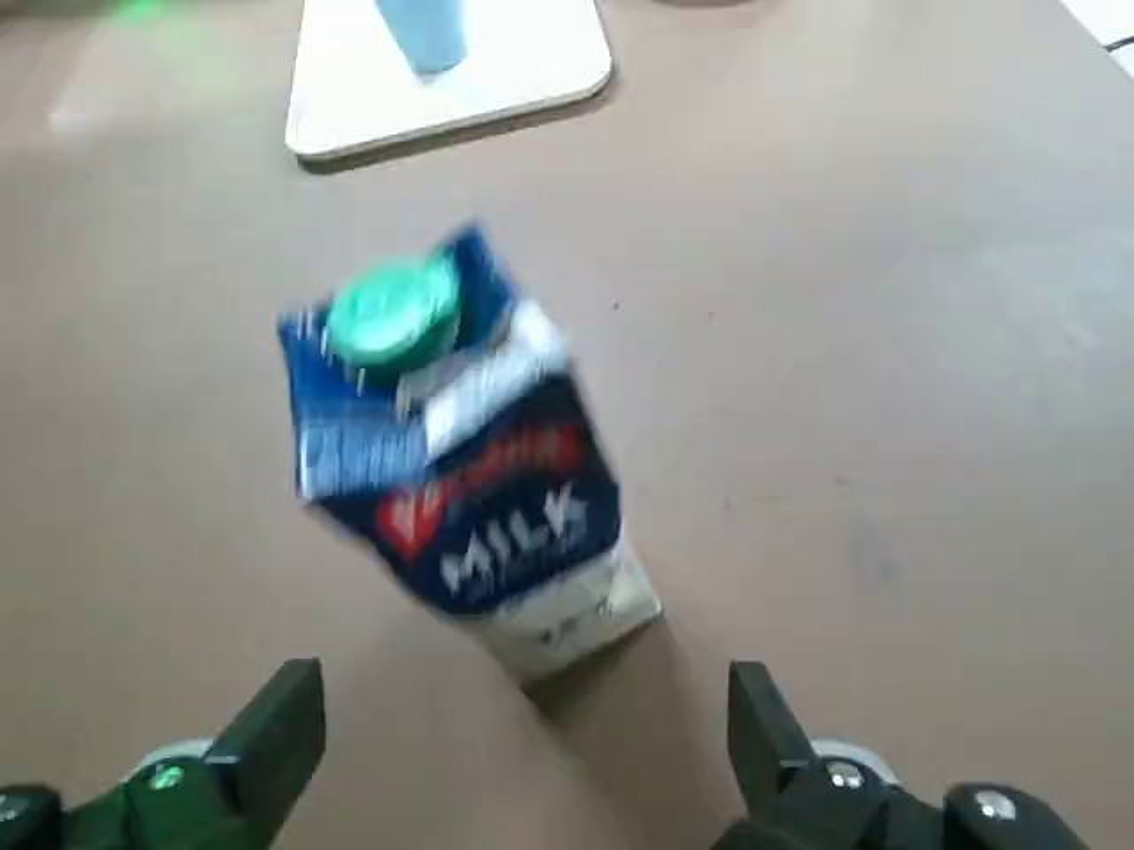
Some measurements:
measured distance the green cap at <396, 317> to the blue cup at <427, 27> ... 47.8cm
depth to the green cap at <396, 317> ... 17.0cm
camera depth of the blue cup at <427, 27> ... 54.2cm
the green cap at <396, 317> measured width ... 3.5cm
